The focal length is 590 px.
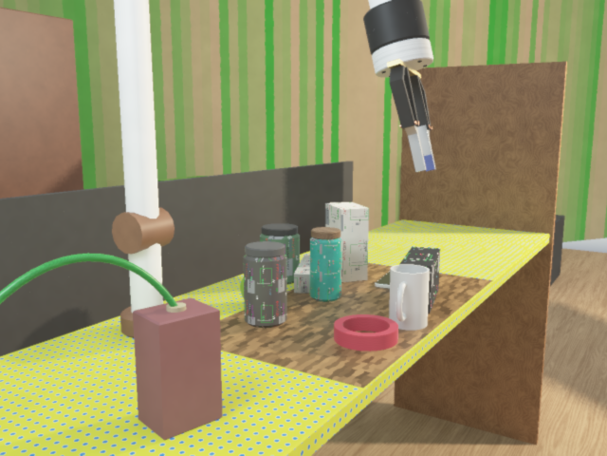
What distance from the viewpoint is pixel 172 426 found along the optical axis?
2.124ft

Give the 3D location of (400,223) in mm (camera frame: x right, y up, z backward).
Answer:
(339, 15, -2029)

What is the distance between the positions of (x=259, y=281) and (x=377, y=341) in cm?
22.2

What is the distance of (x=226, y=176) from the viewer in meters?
1.601

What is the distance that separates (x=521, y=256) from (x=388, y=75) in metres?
0.963

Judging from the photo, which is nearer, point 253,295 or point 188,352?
point 188,352

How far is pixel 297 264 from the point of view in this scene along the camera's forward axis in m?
1.271

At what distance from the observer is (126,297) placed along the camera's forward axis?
1350 mm

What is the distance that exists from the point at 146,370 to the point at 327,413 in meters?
0.218

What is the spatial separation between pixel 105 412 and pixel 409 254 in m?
0.649

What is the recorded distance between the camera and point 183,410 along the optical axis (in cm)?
65.5

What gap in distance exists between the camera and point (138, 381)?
0.674m

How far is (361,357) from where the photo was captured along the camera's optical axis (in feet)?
2.848

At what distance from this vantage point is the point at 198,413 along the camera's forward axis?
669 millimetres

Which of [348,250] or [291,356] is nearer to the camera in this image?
[291,356]

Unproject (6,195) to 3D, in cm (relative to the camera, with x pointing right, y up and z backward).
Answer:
(-102.3, 11.3, -204.5)

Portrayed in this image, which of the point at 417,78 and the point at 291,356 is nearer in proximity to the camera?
the point at 417,78

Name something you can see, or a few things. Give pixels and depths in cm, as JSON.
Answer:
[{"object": "mug", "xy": [409, 296], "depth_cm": 97.2}, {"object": "box", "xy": [352, 237], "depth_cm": 126.6}, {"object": "jar", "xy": [265, 284], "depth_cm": 97.6}]
